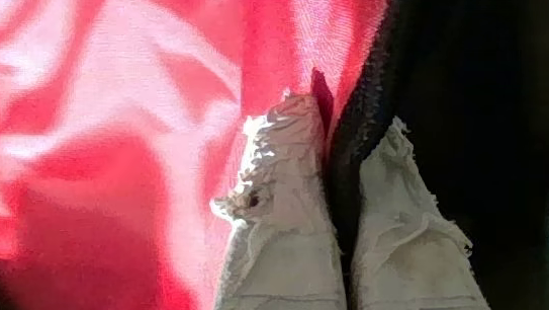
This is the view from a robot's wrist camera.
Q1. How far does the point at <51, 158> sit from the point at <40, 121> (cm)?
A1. 1.6 centimeters

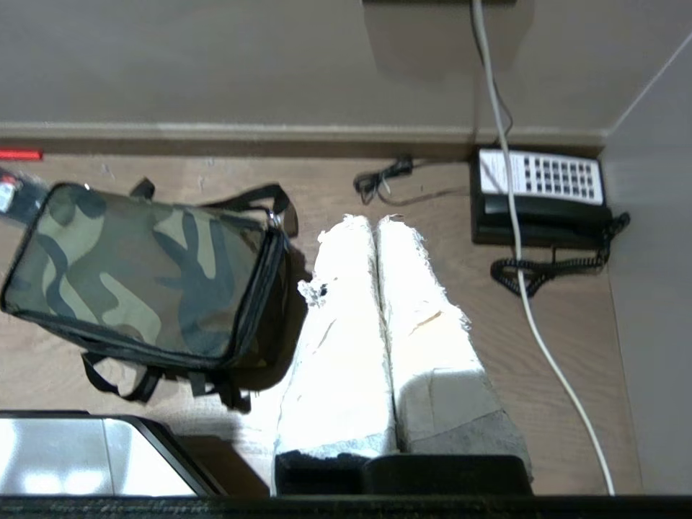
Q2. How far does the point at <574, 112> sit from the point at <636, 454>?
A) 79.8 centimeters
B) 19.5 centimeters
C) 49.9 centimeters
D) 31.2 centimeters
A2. C) 49.9 centimeters

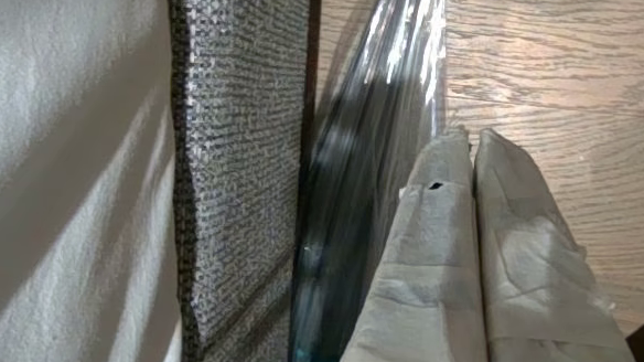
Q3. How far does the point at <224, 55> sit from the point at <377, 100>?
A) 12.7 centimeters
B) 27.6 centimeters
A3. B) 27.6 centimeters

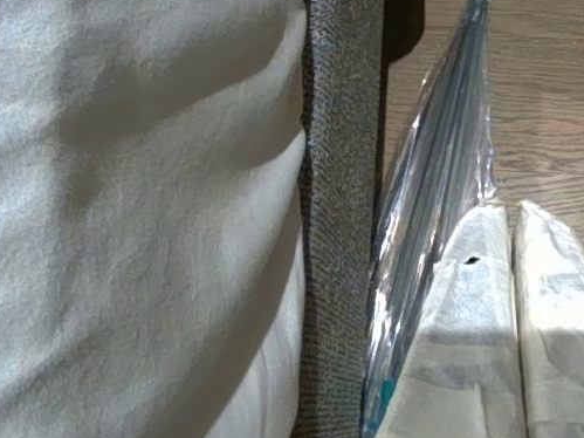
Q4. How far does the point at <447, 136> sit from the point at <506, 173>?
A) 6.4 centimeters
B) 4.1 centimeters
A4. A) 6.4 centimeters

